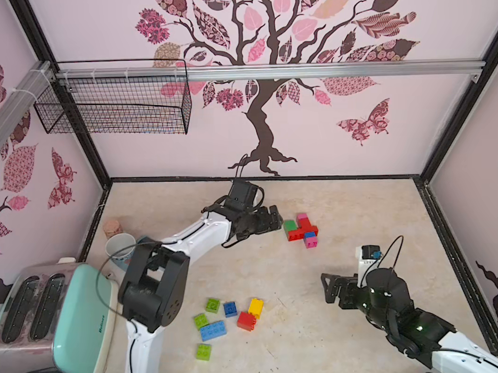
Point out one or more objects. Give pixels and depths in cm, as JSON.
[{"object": "red long brick", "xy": [293, 235], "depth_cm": 105.6}, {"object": "black wire basket", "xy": [71, 105], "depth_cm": 100.0}]
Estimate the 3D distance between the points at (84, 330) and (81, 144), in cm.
64.6
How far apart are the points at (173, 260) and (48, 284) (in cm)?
41.5
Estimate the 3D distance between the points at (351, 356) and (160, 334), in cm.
51.5
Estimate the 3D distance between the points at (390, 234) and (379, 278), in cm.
50.0
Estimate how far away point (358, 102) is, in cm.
106.2
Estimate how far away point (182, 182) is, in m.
1.25
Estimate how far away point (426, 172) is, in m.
1.24
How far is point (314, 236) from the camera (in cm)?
104.8
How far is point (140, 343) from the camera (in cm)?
57.7
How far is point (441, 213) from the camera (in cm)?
119.6
